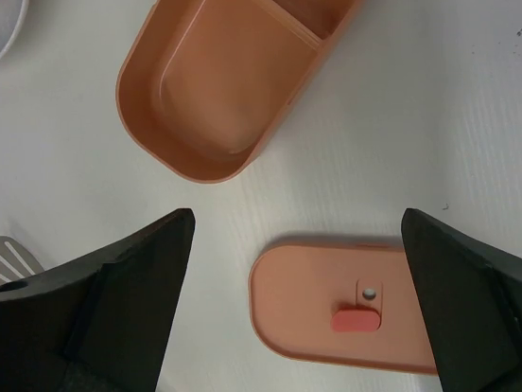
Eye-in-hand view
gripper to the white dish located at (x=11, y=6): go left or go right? I'd say left.
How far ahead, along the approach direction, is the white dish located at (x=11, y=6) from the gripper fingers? Looks like 18.4 cm.
